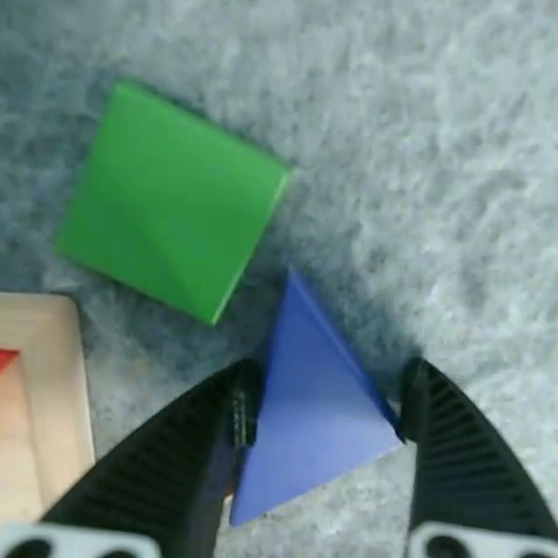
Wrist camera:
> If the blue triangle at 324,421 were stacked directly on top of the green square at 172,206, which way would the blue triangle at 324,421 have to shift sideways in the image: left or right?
left
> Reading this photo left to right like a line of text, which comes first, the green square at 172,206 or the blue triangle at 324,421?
the green square
